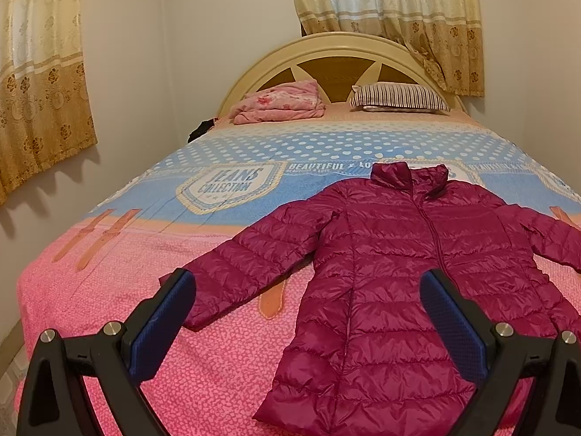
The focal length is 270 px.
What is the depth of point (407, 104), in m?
1.546
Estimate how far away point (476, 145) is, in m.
0.951
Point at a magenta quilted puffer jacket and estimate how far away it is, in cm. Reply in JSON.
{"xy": [414, 262], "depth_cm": 38.9}
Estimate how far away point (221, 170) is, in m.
0.904
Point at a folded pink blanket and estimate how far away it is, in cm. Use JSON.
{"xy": [277, 102], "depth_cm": 157.1}
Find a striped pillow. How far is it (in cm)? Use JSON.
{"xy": [396, 96], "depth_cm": 156.9}
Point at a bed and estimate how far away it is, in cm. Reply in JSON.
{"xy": [106, 311], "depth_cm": 33.9}
